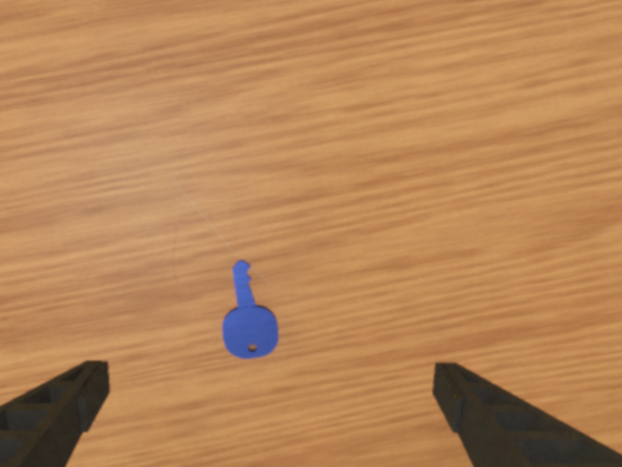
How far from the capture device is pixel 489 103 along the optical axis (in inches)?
8.79

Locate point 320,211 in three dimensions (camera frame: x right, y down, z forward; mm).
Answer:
(4, -9, 229)

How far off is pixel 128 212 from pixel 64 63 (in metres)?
0.06

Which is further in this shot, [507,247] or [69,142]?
[507,247]

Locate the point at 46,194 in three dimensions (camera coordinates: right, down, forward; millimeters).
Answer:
(-110, -16, 218)

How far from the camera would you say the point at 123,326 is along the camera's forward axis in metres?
0.24

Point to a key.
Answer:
[248,320]

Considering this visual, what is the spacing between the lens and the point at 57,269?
227 millimetres

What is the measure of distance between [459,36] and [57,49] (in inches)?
6.20

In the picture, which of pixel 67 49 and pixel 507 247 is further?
pixel 507 247

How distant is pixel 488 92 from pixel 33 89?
0.597 feet

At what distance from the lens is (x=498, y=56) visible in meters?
0.22

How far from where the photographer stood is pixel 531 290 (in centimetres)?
24.7

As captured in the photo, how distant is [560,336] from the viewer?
0.25 m

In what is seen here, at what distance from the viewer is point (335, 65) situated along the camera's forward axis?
214mm

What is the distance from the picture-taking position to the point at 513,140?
0.23 m

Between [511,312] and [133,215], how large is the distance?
0.570ft
